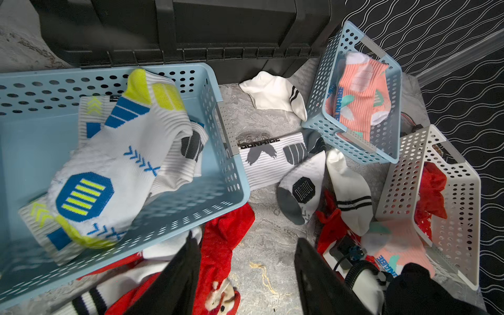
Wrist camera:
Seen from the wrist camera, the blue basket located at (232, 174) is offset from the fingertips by 2.5 centimeters to the left.
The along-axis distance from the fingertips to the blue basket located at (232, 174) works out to 15.9 centimeters.
